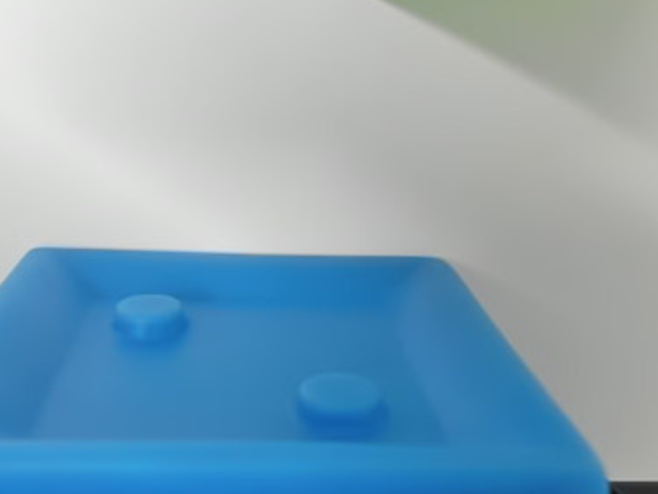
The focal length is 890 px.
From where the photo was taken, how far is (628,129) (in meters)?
0.114

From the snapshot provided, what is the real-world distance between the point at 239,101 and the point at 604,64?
0.044 metres

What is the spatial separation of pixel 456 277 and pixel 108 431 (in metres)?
0.054

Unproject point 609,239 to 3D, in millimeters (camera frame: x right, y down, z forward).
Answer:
(35, -1, 117)

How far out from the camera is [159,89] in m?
0.107

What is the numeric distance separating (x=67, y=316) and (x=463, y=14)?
5.8 centimetres

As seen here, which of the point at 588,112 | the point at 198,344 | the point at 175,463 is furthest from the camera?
the point at 588,112

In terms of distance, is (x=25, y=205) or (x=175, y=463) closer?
(x=175, y=463)

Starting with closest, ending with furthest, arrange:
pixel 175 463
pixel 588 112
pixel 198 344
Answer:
pixel 175 463, pixel 198 344, pixel 588 112

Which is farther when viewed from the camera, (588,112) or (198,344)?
(588,112)

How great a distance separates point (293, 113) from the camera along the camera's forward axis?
0.109 metres

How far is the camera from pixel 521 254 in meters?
0.117

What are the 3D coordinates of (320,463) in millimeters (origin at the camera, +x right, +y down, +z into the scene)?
(-1, 17, 69)

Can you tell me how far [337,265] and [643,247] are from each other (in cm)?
3.9

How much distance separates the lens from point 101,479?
0.216 ft

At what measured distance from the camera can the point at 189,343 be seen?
0.092m

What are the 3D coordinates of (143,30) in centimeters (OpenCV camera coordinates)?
(-2.2, -2.6, 10.5)

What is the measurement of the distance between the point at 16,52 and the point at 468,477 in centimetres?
7.2

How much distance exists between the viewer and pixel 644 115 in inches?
4.46

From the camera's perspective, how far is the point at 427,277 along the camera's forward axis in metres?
0.112

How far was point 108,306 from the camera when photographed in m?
0.101
